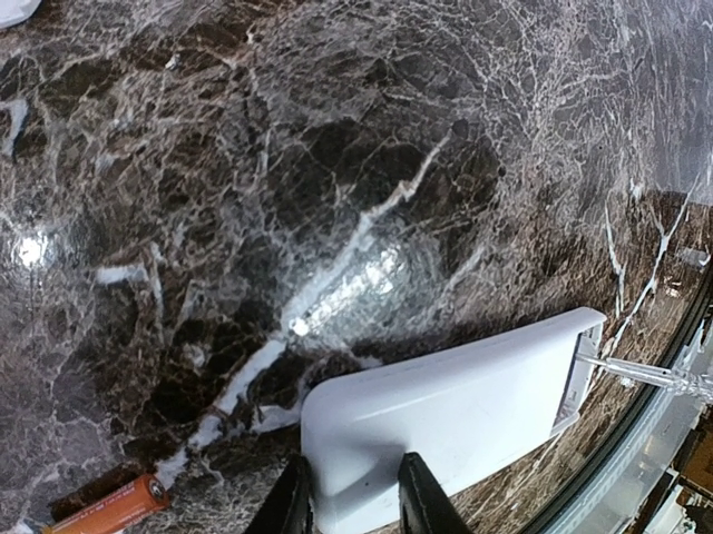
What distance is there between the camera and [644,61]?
0.457 ft

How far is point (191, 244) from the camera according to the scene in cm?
7.6

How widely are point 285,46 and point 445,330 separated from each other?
90mm

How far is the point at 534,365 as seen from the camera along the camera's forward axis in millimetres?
110

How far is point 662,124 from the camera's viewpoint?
157mm

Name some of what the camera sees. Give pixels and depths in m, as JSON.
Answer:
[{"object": "small orange cylindrical battery", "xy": [111, 508], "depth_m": 0.073}]

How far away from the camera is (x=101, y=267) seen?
0.069 meters

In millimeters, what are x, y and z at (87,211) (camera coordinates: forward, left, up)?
(65, 53, 12)

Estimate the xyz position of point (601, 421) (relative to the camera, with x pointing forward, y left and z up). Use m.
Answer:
(0.200, -0.168, -0.101)

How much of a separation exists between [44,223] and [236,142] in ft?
0.148

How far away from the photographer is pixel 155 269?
0.074m

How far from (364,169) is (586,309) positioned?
4.45 inches

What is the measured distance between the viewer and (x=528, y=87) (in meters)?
0.106

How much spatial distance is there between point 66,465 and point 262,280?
0.075 m

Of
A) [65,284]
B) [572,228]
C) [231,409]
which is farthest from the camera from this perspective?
[572,228]

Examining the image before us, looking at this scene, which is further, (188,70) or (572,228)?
(572,228)

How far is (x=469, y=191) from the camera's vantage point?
0.341ft
